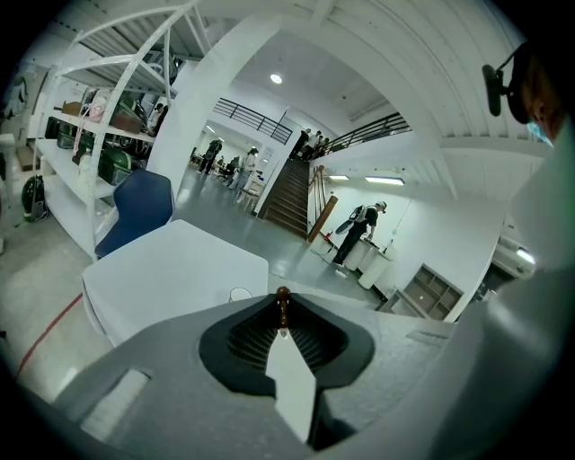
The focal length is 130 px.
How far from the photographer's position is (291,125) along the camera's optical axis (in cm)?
593.9

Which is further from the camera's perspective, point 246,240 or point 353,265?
point 353,265

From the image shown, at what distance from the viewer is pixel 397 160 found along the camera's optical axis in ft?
7.063

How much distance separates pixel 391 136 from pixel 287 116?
574.7 centimetres

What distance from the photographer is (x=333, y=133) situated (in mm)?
5951

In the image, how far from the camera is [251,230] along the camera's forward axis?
7.412 feet

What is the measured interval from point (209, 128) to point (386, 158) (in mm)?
7515

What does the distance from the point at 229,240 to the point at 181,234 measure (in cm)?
106.2

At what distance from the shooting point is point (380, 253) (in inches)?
89.03

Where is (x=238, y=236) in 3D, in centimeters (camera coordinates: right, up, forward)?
(-67.6, -11.7, 187.0)

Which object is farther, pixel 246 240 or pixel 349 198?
pixel 349 198

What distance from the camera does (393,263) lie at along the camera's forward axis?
7.486ft

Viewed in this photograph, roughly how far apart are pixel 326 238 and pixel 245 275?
418.0 centimetres

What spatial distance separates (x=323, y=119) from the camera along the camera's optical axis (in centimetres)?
568.3

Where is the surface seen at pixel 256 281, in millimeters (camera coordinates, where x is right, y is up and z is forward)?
(-144, -261, 631)

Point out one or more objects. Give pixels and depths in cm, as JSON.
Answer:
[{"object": "cup", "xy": [240, 294], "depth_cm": 40.7}]

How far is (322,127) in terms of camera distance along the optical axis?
5.894m

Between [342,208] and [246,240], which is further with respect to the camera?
[342,208]
